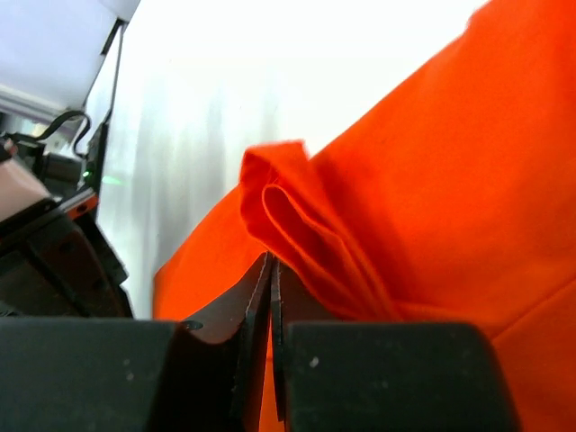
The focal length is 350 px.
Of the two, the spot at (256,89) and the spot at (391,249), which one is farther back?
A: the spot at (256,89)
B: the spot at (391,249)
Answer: A
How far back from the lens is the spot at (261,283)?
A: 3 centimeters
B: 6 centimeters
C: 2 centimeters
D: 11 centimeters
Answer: D
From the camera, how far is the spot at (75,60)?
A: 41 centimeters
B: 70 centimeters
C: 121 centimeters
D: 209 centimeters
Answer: B
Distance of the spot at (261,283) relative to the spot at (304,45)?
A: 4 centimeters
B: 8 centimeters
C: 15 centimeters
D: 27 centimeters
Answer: C
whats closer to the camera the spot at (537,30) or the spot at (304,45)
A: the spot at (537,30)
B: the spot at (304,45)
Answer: A
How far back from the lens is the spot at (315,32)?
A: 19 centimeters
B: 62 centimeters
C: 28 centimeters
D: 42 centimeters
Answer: A
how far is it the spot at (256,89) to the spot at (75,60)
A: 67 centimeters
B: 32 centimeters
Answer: A
